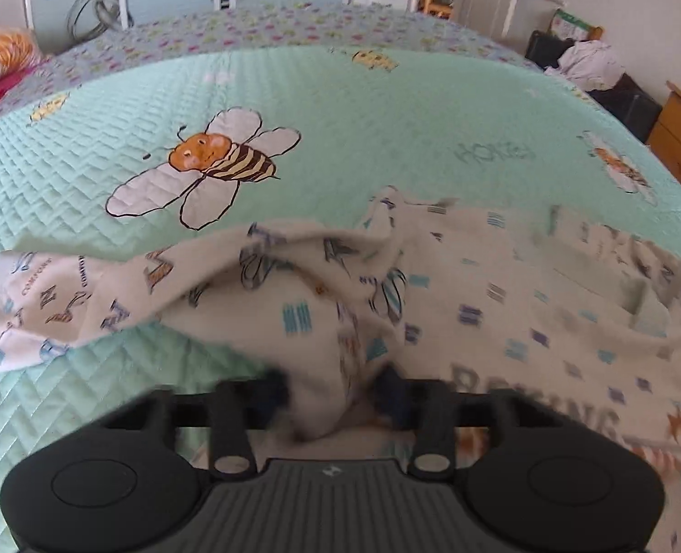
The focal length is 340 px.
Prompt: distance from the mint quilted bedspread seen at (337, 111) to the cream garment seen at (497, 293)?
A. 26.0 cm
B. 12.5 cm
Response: A

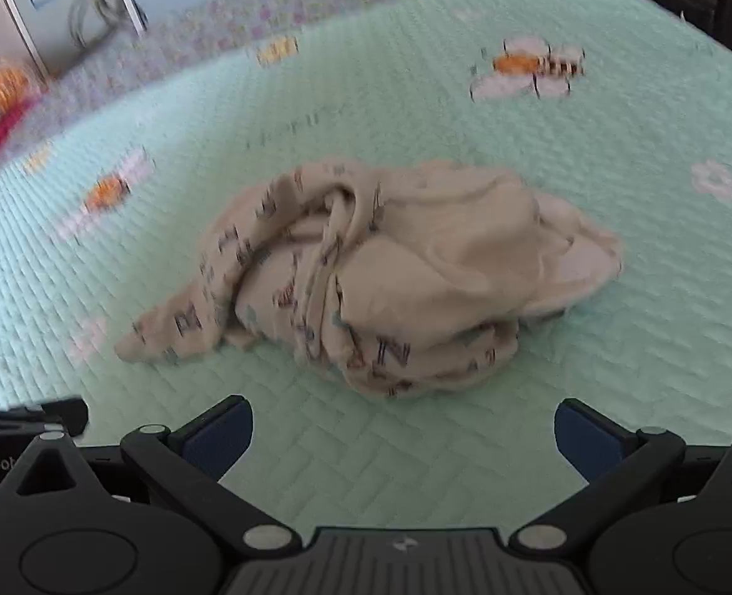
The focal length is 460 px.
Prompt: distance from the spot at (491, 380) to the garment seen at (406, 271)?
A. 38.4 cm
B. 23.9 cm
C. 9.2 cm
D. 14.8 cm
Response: C

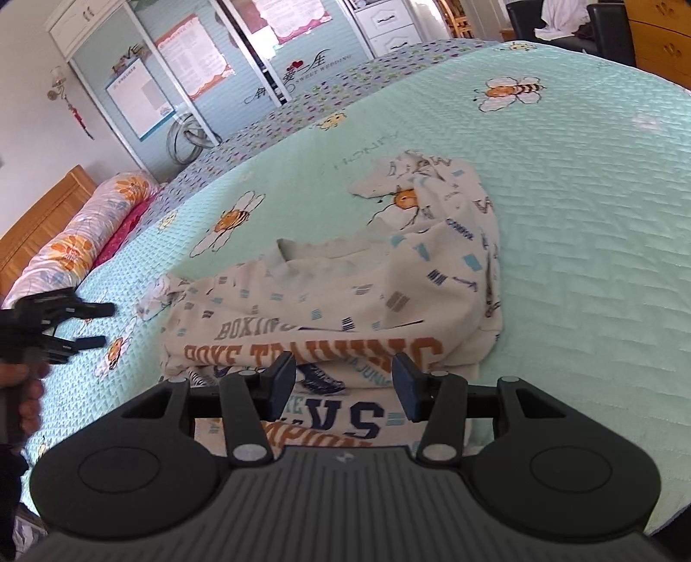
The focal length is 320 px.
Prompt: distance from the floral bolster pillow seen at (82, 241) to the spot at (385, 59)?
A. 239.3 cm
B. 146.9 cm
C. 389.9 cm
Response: B

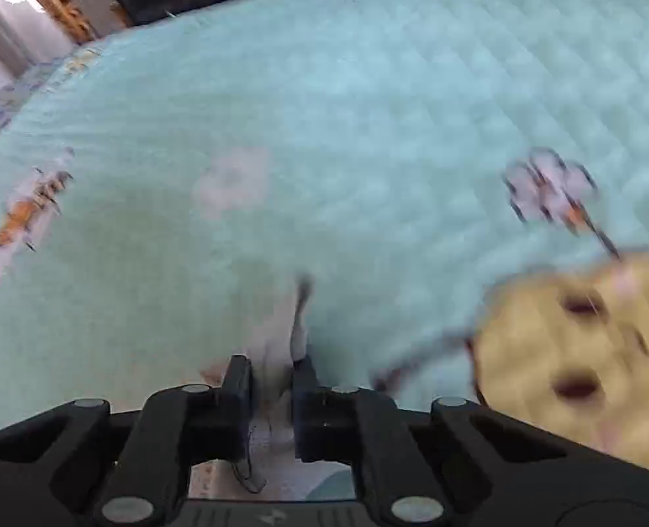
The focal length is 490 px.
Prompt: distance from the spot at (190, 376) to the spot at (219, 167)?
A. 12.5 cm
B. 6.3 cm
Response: A

